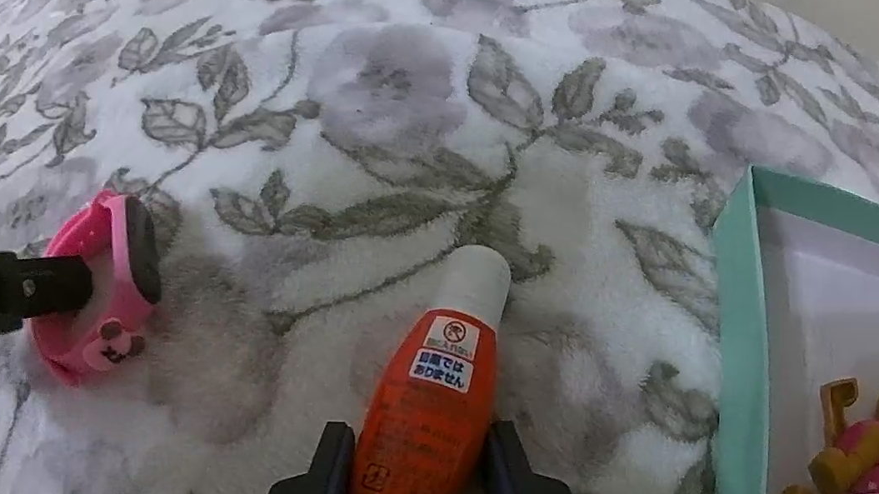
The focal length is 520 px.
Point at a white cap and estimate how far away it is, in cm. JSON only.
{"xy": [476, 281], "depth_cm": 13.7}
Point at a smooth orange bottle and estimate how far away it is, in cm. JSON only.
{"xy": [429, 412], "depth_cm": 10.9}
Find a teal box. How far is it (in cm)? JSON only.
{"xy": [831, 284], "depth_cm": 13.4}
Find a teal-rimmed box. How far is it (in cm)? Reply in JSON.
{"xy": [767, 198], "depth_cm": 13.1}
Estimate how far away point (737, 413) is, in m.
0.11
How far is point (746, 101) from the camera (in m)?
0.18
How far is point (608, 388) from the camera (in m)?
0.13
